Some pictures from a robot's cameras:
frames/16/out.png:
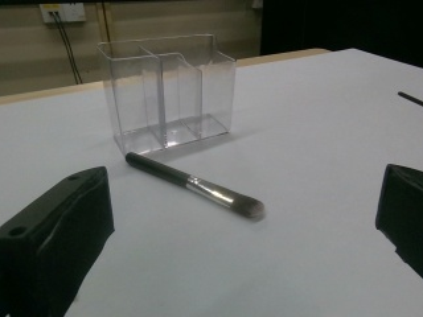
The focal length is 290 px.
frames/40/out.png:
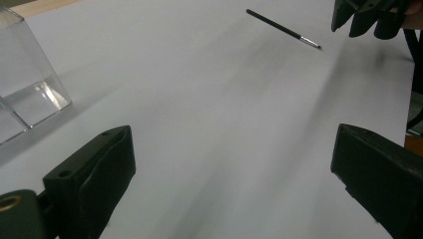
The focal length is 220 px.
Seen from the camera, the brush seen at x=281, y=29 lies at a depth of 35.1 centimetres.
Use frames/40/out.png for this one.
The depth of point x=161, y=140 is 20.0 centimetres.
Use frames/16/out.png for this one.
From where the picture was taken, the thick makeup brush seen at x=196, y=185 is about 25.2 centimetres away.
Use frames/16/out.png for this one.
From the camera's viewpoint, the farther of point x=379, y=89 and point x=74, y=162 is point x=379, y=89.
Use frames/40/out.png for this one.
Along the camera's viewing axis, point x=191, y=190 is 17.2 centimetres out.
